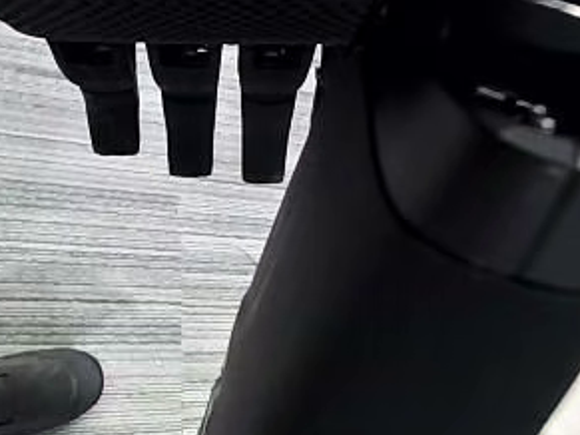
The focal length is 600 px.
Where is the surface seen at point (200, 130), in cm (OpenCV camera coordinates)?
(-2.5, -2.5, 16.8)

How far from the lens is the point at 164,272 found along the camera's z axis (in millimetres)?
629

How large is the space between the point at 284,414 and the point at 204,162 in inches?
4.72

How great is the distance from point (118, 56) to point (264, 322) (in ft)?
0.232

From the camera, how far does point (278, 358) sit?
0.073 m

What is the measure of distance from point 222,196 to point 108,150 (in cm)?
50.3

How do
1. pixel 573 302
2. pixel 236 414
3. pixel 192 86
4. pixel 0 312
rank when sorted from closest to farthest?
pixel 573 302, pixel 236 414, pixel 192 86, pixel 0 312

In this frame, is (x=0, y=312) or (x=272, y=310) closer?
(x=272, y=310)

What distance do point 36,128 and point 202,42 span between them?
0.560m

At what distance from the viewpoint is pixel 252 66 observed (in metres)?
0.128

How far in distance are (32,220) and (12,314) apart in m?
0.089

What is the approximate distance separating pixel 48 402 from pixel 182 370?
0.454ft

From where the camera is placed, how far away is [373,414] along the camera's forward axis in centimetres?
6.9

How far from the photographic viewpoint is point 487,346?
0.200 feet

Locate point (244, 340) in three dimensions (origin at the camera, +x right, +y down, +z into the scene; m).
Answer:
(-0.006, 0.016, 0.082)

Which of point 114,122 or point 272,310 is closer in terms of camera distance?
point 272,310

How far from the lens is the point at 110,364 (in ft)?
1.959

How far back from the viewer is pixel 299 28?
0.256ft

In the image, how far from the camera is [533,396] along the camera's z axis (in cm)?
6.5

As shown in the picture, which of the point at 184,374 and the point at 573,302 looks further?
the point at 184,374

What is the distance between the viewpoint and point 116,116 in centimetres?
14.8

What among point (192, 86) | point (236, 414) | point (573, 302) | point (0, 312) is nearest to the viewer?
point (573, 302)

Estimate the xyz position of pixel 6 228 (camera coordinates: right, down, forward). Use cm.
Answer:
(-27.3, 1.1, 56.8)
